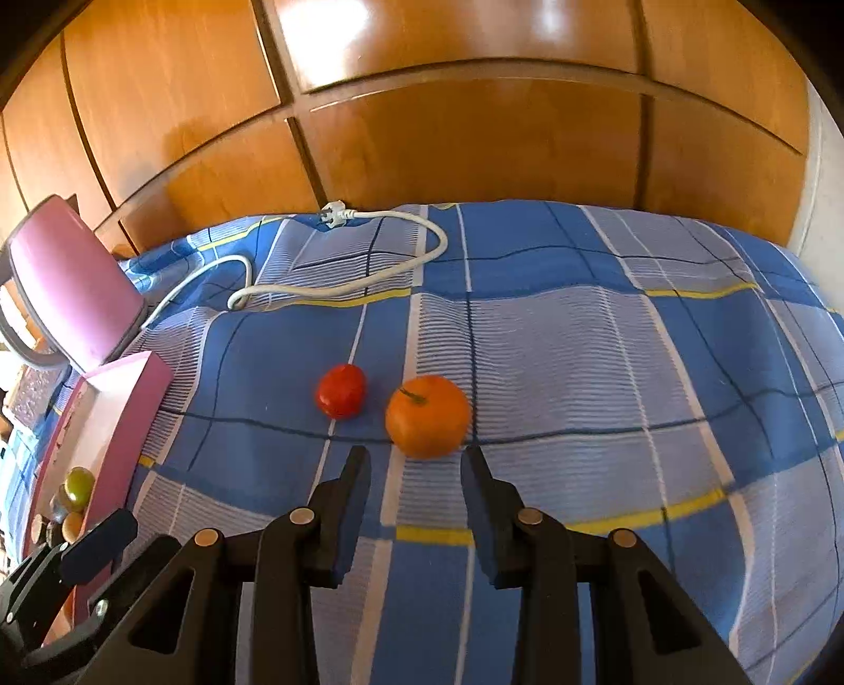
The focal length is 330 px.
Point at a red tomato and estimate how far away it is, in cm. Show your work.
Location: (342, 391)
Opposite edges: (332, 419), (351, 364)
Apparent span = √((351 - 332)² + (419 - 364)²) = 58 px
Real span ≈ 3.1 cm
Distance = focal length × real span / apparent span = 330 × 3.1 / 58 = 17.6 cm
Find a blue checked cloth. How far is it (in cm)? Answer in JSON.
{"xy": [554, 369], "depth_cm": 16.7}
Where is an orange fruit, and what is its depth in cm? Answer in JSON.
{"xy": [429, 417], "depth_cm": 13.5}
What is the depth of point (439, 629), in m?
0.098
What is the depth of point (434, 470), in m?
0.147
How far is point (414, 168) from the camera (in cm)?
30.7
